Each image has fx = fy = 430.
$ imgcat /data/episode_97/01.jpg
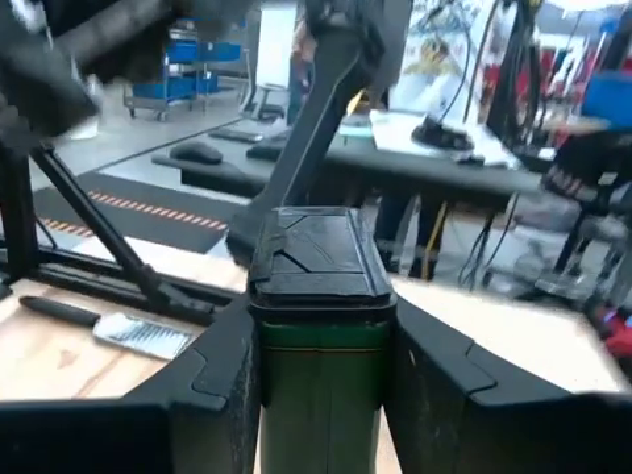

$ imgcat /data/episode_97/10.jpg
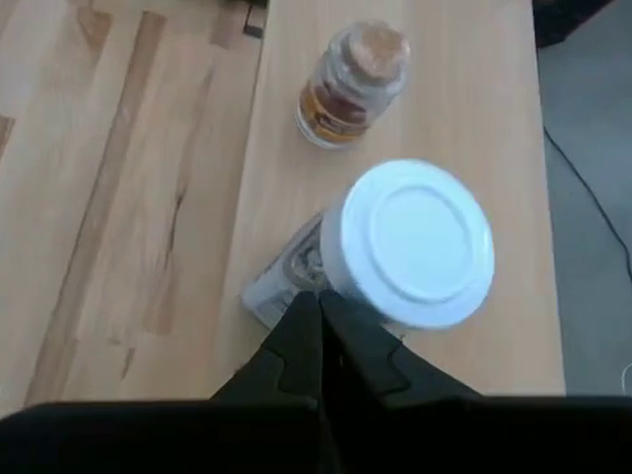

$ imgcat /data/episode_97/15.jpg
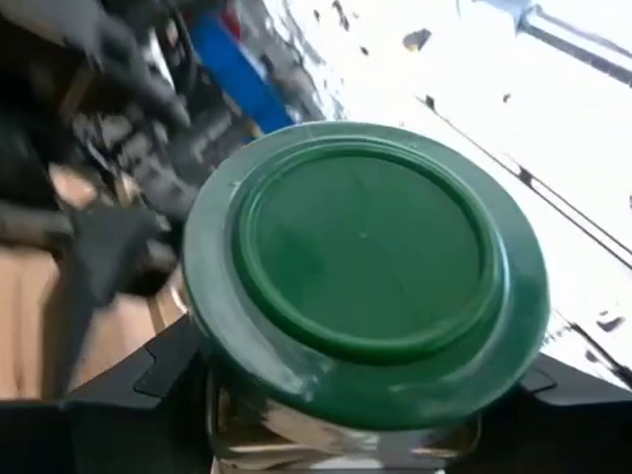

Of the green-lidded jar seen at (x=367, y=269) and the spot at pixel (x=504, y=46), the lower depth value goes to the green-lidded jar seen at (x=367, y=269).
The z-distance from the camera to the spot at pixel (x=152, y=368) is 2.5 inches.
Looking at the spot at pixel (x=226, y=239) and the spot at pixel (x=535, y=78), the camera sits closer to the spot at pixel (x=226, y=239).
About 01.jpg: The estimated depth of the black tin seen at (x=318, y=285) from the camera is 3.6 inches.
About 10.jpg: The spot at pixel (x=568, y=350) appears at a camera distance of 60.6 inches.
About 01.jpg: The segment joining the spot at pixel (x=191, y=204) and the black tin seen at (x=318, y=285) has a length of 125.7 inches.
